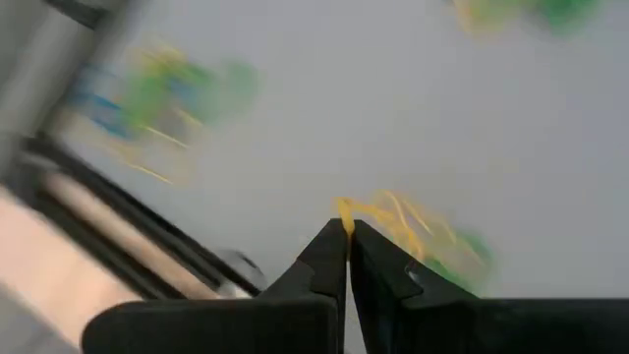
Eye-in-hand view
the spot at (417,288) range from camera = 61 millimetres
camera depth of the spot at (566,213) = 287 millimetres
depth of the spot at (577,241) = 284 millimetres
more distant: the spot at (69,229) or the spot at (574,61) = the spot at (69,229)
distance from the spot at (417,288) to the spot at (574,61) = 343 millimetres
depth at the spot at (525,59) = 296 millimetres
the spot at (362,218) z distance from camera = 309 millimetres
